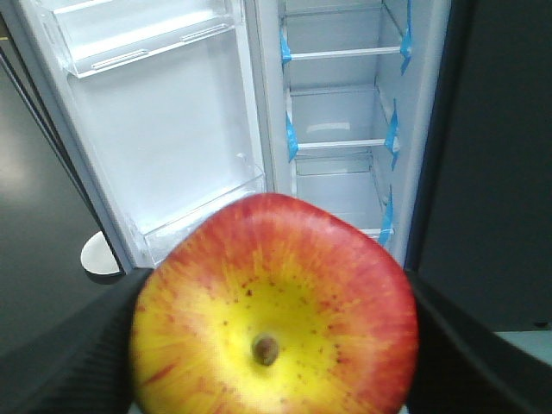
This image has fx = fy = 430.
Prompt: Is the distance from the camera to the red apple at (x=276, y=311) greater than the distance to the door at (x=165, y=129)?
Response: no

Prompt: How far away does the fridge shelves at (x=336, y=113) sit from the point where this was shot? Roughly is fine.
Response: 148 centimeters

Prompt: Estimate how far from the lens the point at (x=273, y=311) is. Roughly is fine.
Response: 9 centimeters

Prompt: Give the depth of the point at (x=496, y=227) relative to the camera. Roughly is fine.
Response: 109 centimeters

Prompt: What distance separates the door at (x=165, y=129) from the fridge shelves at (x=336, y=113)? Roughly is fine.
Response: 84 centimeters

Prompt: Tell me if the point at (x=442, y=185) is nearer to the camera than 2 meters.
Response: yes

